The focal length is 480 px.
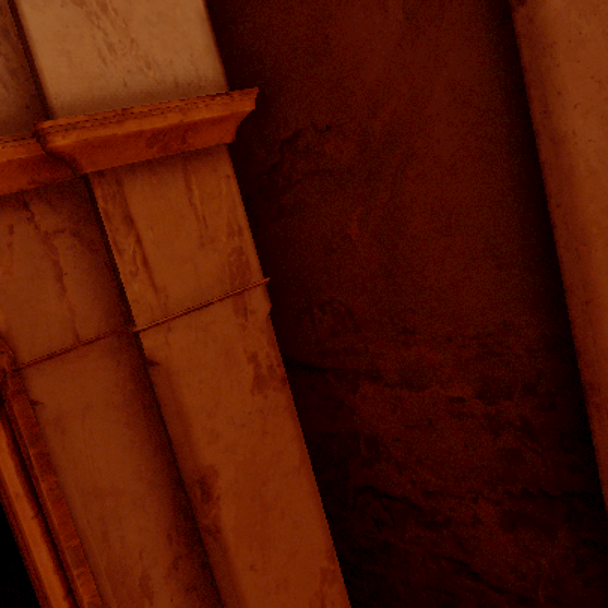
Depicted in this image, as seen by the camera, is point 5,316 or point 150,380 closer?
point 5,316

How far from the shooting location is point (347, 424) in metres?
3.99

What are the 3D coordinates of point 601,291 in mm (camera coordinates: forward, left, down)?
(2370, -1420, -73)

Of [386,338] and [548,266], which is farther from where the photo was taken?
[386,338]

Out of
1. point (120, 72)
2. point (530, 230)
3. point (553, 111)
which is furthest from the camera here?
point (530, 230)

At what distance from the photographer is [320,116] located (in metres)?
3.10

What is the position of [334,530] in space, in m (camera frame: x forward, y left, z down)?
(4.52, -0.25, 1.94)

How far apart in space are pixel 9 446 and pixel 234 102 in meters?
1.87

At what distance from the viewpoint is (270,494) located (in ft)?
8.68

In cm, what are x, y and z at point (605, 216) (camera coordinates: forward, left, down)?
(223, -139, -41)

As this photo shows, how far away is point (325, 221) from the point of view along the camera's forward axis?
11.1ft

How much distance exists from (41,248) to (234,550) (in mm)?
1734

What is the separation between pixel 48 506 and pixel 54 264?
112 cm

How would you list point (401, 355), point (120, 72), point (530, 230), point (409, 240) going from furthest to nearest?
point (401, 355) > point (409, 240) > point (530, 230) > point (120, 72)

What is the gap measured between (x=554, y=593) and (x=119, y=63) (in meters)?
4.18

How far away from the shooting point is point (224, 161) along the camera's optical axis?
2291mm

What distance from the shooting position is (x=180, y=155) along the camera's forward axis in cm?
217

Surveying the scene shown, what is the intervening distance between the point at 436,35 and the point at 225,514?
2782mm

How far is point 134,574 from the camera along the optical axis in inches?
97.0

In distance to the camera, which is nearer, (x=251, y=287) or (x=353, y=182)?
(x=251, y=287)

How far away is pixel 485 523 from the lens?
3.66m

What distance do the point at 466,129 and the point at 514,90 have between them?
31 cm

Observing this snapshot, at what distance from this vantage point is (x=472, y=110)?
8.65ft
